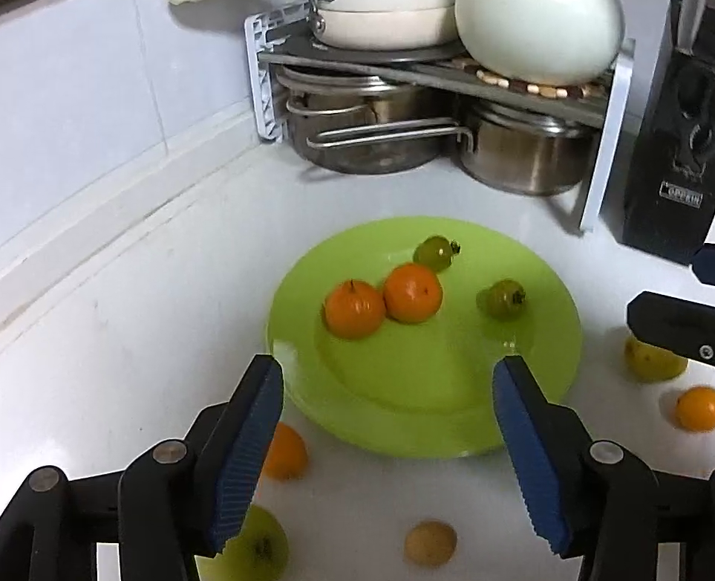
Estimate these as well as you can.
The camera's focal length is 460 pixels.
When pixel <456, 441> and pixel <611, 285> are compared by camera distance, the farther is pixel <611, 285>.
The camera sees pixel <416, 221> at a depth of 394mm.
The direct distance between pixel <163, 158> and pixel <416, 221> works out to 285mm.
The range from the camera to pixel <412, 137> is 462mm.
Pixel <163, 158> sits 456mm from the camera.
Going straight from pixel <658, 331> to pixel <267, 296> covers 291mm.
